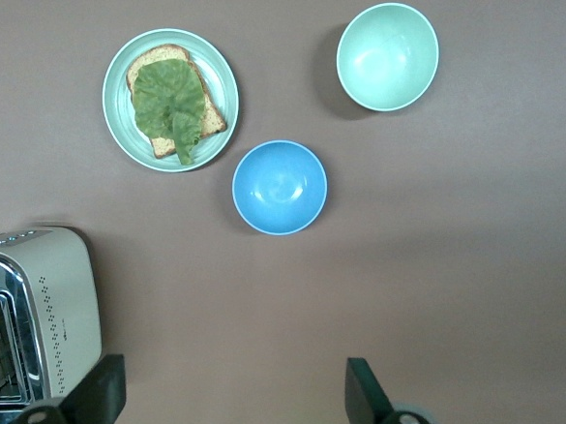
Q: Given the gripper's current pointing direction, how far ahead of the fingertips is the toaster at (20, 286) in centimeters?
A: 27.8 centimetres
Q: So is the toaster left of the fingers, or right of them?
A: left
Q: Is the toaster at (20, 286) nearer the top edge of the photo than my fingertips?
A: yes
